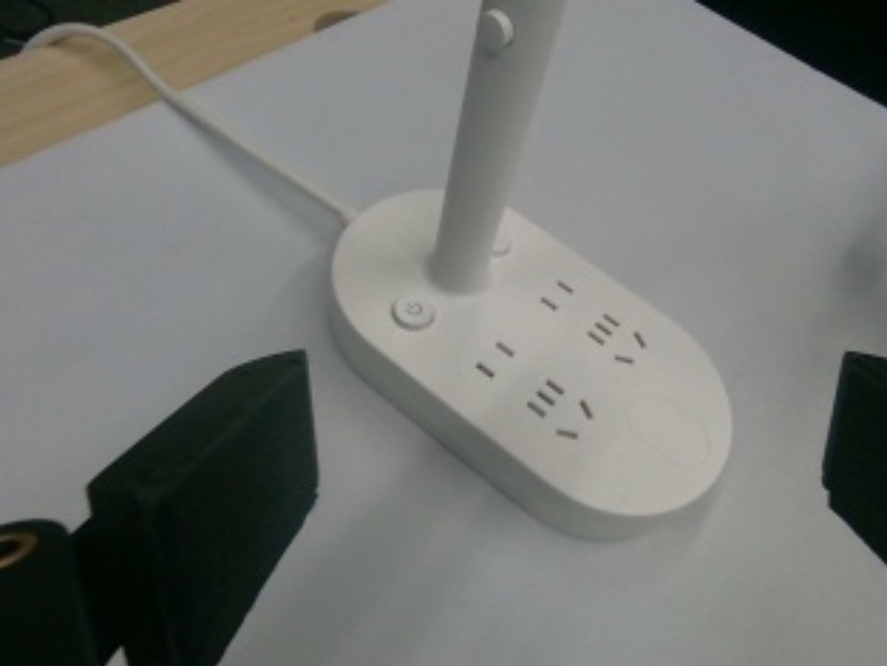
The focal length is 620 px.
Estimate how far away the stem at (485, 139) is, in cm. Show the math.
Actual span ≈ 2.0 cm
Opposite edges: (456, 131), (519, 149)
Span in pixels = √((519 - 456)² + (149 - 131)²) = 66 px
Distance from the camera = focal length × actual span / span in pixels = 620 × 2.0 / 66 = 18.8 cm
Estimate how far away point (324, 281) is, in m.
0.27
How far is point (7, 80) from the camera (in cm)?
32.4
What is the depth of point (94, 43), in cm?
35.2
